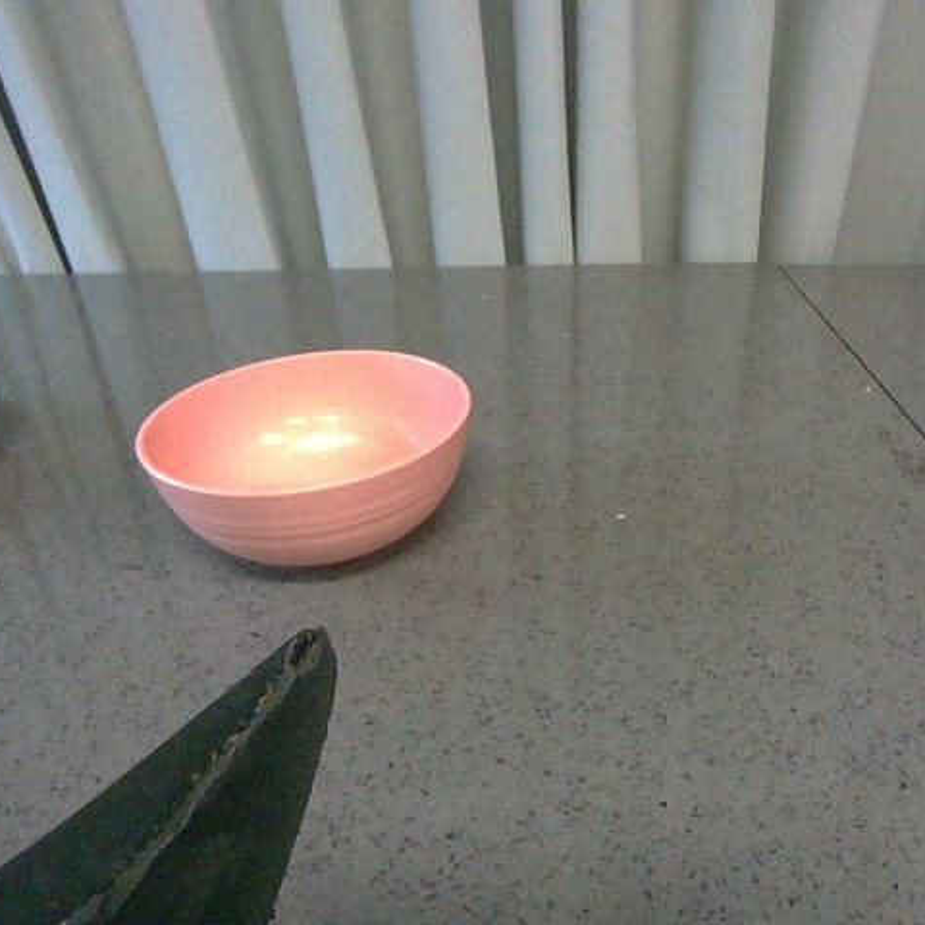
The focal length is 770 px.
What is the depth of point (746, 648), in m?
0.277
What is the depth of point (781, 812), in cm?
22.0
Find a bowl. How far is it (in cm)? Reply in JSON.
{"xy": [303, 457], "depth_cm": 38.0}
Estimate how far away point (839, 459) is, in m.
0.394
